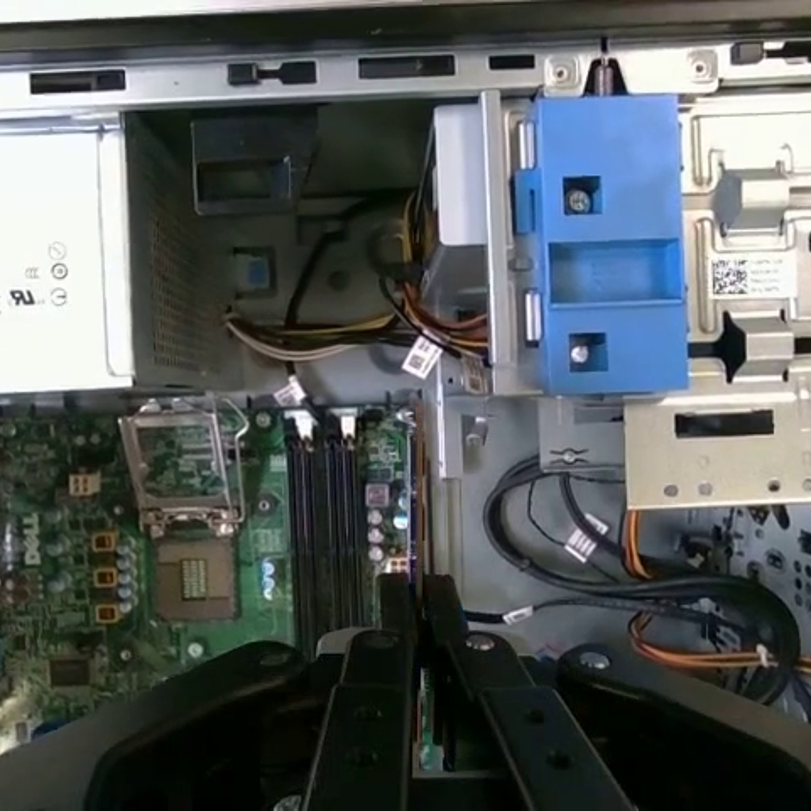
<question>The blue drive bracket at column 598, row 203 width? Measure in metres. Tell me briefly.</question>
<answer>roughly 0.041 m</answer>
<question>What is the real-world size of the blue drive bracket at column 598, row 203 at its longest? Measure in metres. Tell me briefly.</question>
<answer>close to 0.081 m</answer>
